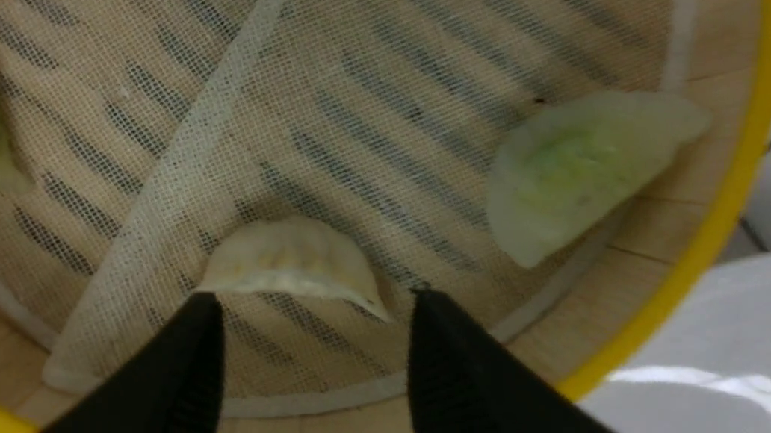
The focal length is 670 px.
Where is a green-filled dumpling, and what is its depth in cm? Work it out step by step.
Location: (576, 172)
Edge pixels: (489, 226), (665, 92)
Span in the image = √((665 - 489)² + (226 - 92)²) = 221 px
Actual span ≈ 5.6 cm
Distance from the camera = focal length × actual span / span in the image = 670 × 5.6 / 221 = 17.0 cm
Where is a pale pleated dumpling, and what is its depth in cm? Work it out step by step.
Location: (296, 258)
Edge pixels: (215, 248), (373, 274)
Span in the image = √((373 - 215)² + (274 - 248)²) = 160 px
Actual span ≈ 4.4 cm
Distance from the camera = focal length × actual span / span in the image = 670 × 4.4 / 160 = 18.4 cm
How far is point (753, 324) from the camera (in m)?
0.206
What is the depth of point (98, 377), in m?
0.175
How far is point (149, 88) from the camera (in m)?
0.183
